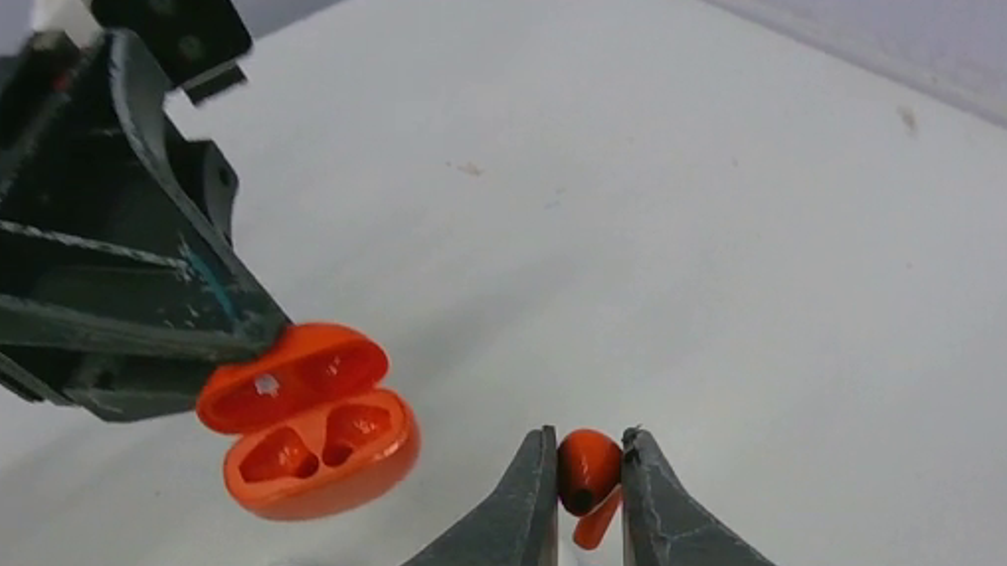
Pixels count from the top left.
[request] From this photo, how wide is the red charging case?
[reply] 4.2 cm
